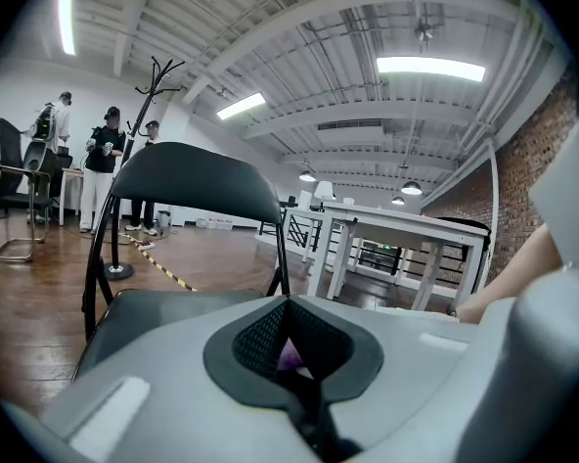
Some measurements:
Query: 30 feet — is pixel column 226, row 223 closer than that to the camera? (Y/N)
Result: Y
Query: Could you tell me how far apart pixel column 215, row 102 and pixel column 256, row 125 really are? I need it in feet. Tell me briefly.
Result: The distance separating pixel column 215, row 102 and pixel column 256, row 125 is roughly 3.9 feet.
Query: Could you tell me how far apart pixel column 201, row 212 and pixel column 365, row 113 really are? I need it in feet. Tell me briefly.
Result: The distance separating pixel column 201, row 212 and pixel column 365, row 113 is roughly 13.4 feet.
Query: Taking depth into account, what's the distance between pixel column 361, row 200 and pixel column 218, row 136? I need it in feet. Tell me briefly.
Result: Pixel column 361, row 200 and pixel column 218, row 136 are 15.7 feet apart.
